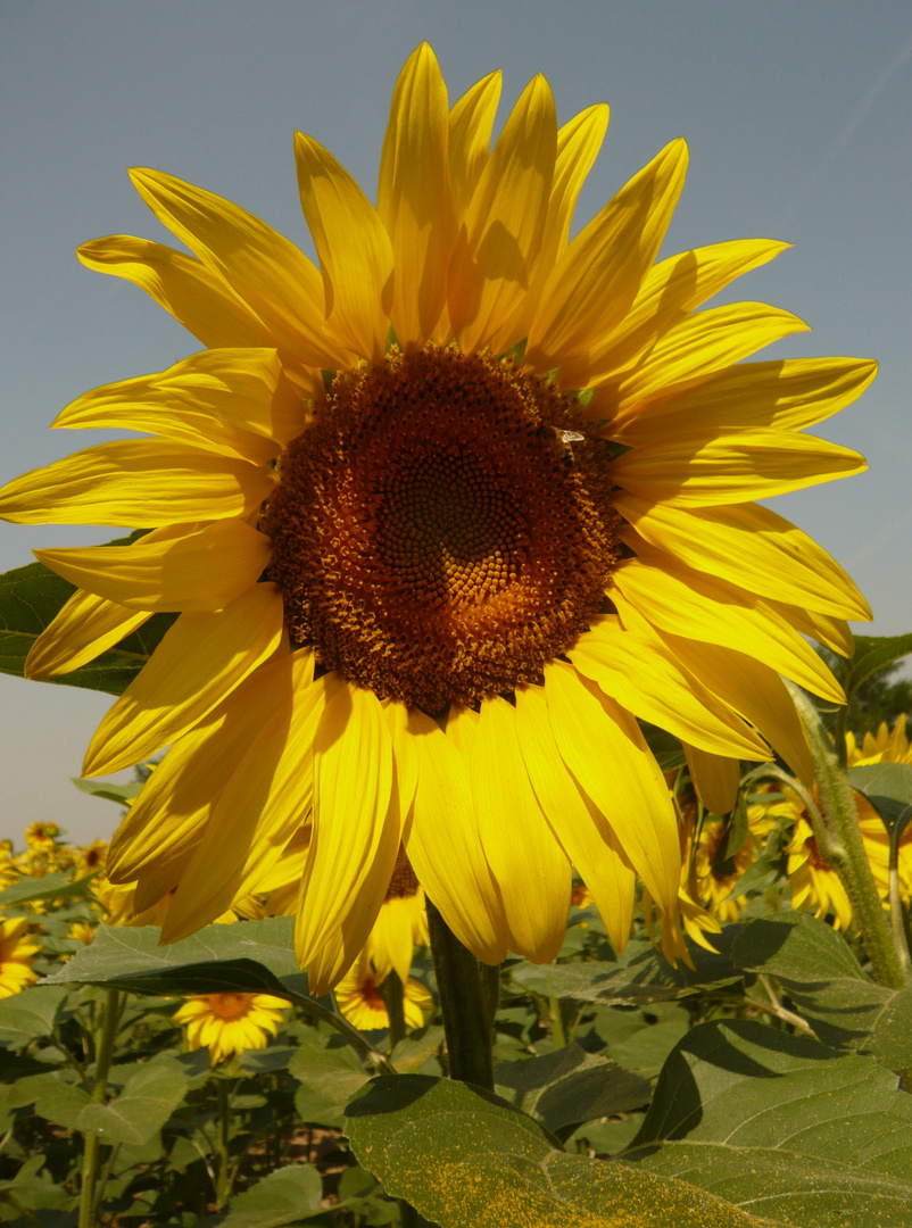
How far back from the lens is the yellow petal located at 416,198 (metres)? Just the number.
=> 0.358
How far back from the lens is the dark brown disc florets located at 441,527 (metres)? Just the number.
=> 0.422
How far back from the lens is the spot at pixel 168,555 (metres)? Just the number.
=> 0.341
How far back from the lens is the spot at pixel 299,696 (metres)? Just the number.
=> 0.372
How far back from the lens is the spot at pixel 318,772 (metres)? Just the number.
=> 0.353
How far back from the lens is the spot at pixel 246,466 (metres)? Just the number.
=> 0.367
